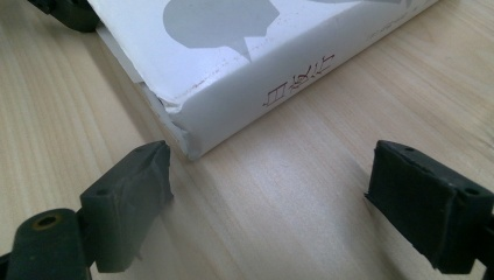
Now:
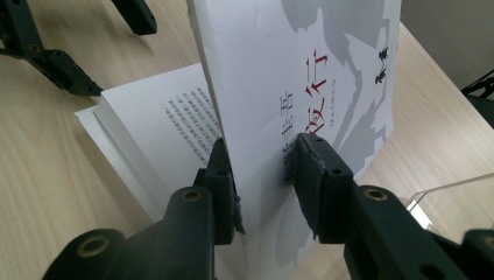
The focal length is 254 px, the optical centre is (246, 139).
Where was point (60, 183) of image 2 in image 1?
[93, 58]
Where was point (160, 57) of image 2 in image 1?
out of view
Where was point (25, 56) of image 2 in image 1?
moved
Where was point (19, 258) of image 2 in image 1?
[55, 122]
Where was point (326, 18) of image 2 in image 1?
out of view
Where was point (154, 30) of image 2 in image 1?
out of view
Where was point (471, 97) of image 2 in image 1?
out of view
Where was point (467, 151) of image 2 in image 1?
out of view
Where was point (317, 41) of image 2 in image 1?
out of view
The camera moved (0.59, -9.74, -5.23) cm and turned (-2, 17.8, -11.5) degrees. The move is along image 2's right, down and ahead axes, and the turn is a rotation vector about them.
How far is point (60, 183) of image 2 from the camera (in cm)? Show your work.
In image 1: (93, 58)
Lens distortion: small
Corrected for the turn = (93, 58) rotated by (2, -17.8, 11.5) degrees = (-19, -24)
Shift in y = -24 - 183 = -207 px
Pixels from centre = -24 - 139 = -163 px
Depth = (focal length × move down - pixels from centre × move ahead) / shift = (254 × (-9.74) - (-163) × (-5.23)) / (-207) = (-2473.96 - 852.49) / (-207) = -3326.45 / (-207) = 16.1 cm
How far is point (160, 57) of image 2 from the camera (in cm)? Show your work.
In image 1: out of view, so can't triangulate
Depth ≈ 22.8 cm
